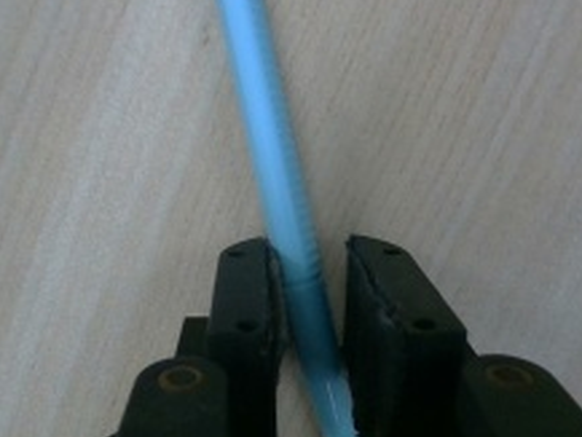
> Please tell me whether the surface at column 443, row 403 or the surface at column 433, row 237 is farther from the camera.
The surface at column 433, row 237 is the farther one.
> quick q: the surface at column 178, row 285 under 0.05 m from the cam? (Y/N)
N
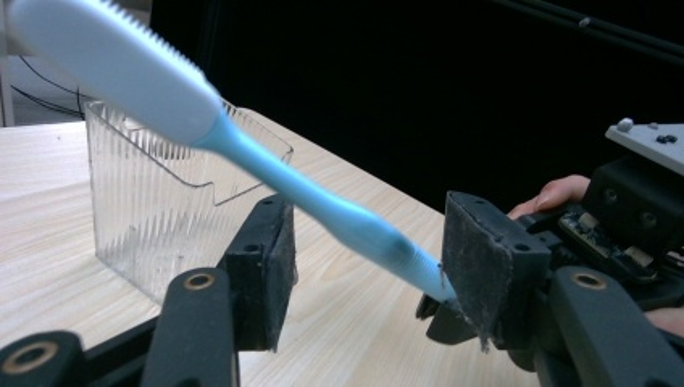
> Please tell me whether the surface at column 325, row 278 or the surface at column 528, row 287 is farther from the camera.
The surface at column 325, row 278 is the farther one.
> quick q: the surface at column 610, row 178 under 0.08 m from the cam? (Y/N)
N
